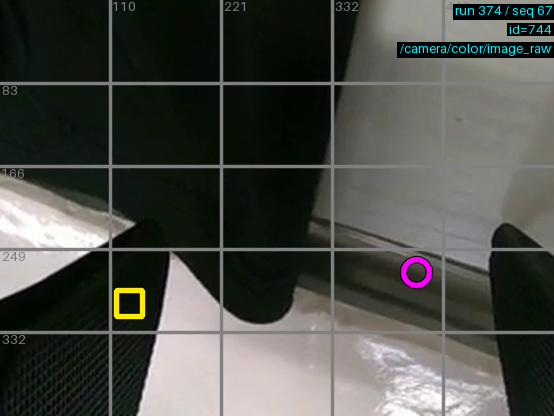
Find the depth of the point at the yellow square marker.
Estimated at 5 in.
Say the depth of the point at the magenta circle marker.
Roughly 6 in from the viewpoint.
